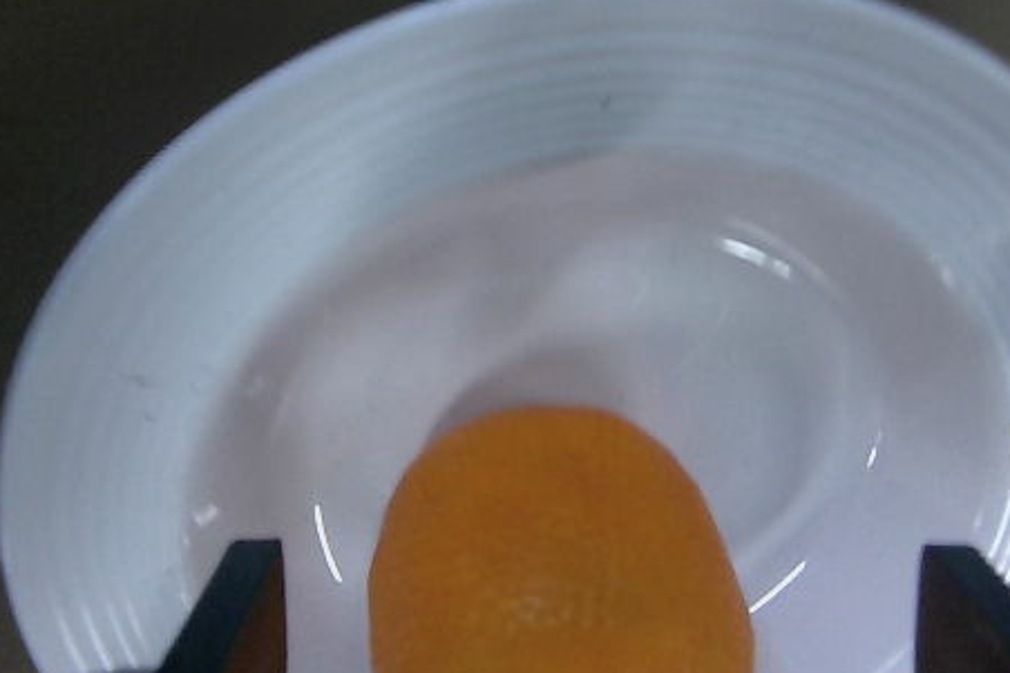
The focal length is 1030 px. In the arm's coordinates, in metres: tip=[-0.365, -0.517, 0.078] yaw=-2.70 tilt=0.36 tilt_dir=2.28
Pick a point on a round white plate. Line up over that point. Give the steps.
Round white plate: pixel (738, 209)
Where the gripper would land: (531, 326)
Error right in the picture ≈ 0.040 m
Error up in the picture ≈ 0.032 m
Picture right, in the arm's axes = (cos(yaw), sin(yaw)) = (cos(-2.70), sin(-2.70)) = (-0.904, -0.427)
Picture up, in the arm's axes = (-sin(yaw), cos(yaw)) = (0.427, -0.904)
Move = error right × picture right + error up × picture up = 0.040 × (-0.904, -0.427) + 0.032 × (0.427, -0.904) = (-0.022, -0.046) m
Goal = tip + move = (-0.365, -0.517) + (-0.022, -0.046) = (-0.387, -0.563) m
Distance to move = √((-0.022)² + (-0.046)²) = 0.051 m
Lined up before moving (within 0.02 m)? 0.051 ≥ 0.02, so no
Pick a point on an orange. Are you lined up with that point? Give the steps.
Orange: pixel (555, 595)
Where the gripper would land: (531, 326)
Error right in the picture ≈ -0.002 m
Error up in the picture ≈ -0.025 m
Picture right, in the arm's axes = (cos(yaw), sin(yaw)) = (cos(-2.70), sin(-2.70)) = (-0.904, -0.427)
Picture up, in the arm's axes = (-sin(yaw), cos(yaw)) = (0.427, -0.904)
Move = error right × picture right + error up × picture up = -0.002 × (-0.904, -0.427) + (-0.025) × (0.427, -0.904) = (-0.009, 0.023) m
Goal = tip + move = (-0.365, -0.517) + (-0.009, 0.023) = (-0.374, -0.494) m
Distance to move = √((-0.009)² + 0.023²) = 0.025 m
Lined up (within 0.02 m)? 0.025 ≥ 0.02, so no
